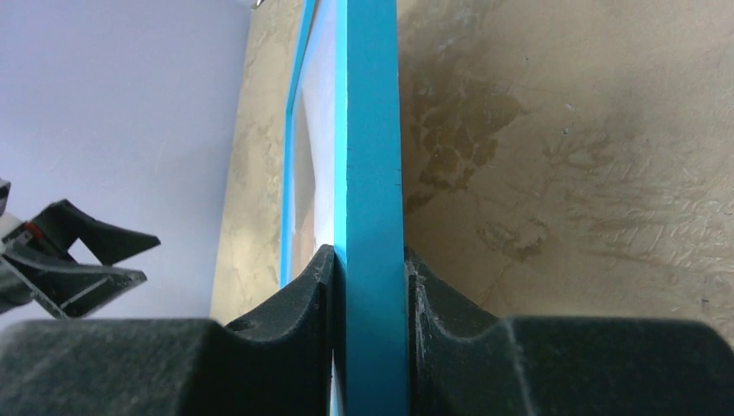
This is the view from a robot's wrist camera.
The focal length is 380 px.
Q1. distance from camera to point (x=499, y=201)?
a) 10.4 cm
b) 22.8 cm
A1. b

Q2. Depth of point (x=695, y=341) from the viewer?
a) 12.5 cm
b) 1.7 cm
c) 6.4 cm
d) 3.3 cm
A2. d

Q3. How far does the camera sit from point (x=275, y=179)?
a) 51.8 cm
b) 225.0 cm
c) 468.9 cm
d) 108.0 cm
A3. a

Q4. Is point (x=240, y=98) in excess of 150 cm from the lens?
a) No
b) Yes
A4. a

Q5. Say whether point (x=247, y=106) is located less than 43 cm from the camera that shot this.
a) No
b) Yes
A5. a

